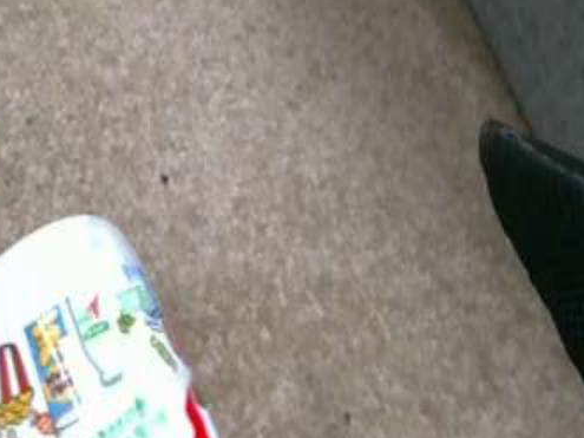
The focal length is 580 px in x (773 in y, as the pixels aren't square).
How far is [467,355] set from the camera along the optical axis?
8.49 inches

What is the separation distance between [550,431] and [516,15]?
0.127 m

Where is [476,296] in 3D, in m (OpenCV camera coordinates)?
(0.066, 0.021, 0.226)

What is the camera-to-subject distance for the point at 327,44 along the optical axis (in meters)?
0.240

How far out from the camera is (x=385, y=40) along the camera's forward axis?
10.00 inches

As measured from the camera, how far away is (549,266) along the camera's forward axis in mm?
110

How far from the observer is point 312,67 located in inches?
9.13

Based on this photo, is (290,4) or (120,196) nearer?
(120,196)

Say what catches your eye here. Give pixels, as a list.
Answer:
- small bottle (81, 374)

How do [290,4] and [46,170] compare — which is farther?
[290,4]

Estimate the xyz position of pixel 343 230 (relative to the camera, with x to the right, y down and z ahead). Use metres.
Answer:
(0.018, 0.003, 0.211)

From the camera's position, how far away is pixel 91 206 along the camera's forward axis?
174 mm

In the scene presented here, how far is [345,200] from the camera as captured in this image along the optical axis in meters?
0.216

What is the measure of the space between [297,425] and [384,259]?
0.192 feet

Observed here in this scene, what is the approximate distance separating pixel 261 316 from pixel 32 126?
0.087 m

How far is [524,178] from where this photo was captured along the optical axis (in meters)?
0.115

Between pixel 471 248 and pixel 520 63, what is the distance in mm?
74
